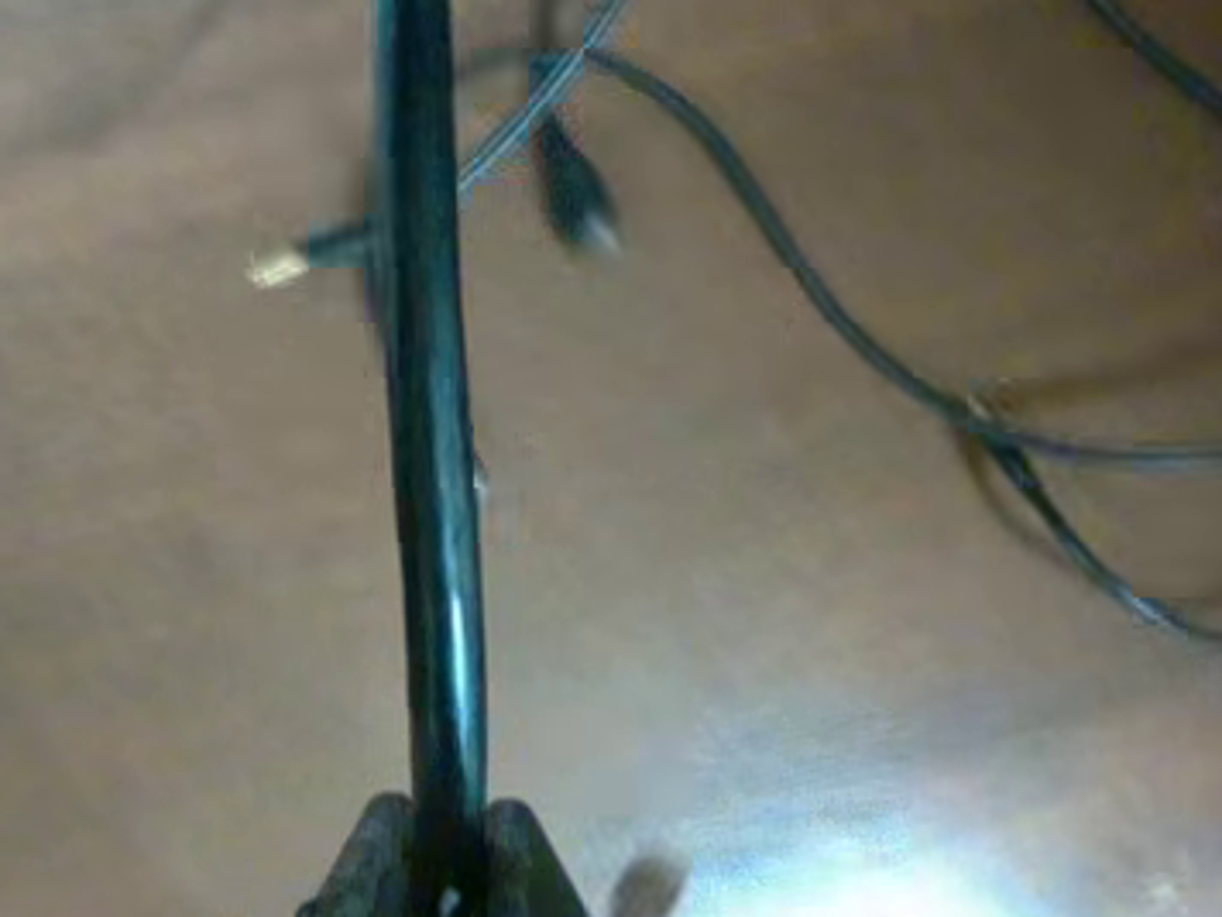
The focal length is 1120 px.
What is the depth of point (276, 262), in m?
0.39
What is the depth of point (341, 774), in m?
0.37
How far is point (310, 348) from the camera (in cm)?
38.8
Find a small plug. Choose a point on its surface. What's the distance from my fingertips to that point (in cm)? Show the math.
Where the fingertips would meet: at (461, 853), depth ≈ 9.5 cm
Small plug: at (578, 194), depth ≈ 40.6 cm
Forward = object depth - fingertip depth = 40.6 - 9.5 = 31.1 cm
Right of the fingertips ≈ 4.2 cm
Down from the fingertips ≈ -12.6 cm
Straight-line distance = √(forward² + right² + down²) = √(31.1² + 4.2² + (-12.6)²) = 33.8 cm
